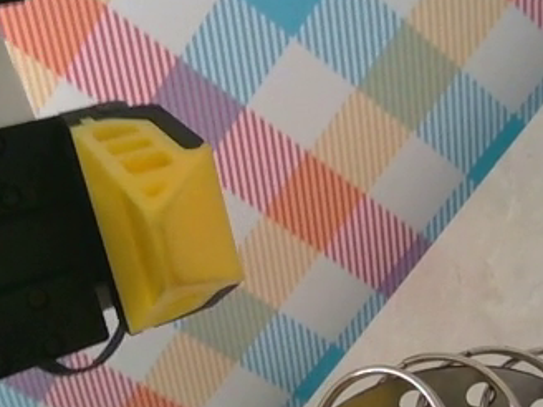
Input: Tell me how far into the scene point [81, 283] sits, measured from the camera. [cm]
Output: Approximately 18.7cm.
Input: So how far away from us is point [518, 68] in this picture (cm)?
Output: The camera is 76.5cm from point [518, 68].
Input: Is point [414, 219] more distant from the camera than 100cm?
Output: No.
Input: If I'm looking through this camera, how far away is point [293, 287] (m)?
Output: It's about 0.784m away.
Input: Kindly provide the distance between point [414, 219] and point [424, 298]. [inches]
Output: My estimate is 5.5in.
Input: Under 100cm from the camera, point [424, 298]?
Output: Yes.
